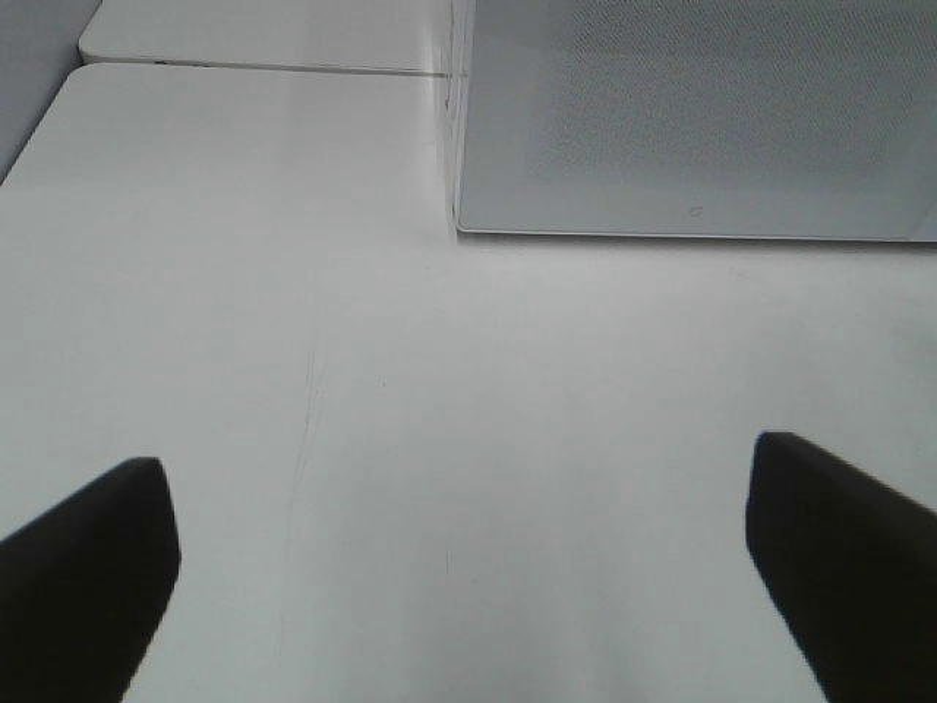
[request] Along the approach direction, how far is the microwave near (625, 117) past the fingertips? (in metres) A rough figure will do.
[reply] Approximately 0.39 m
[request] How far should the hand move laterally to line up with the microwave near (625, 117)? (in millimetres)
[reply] Right: 111 mm
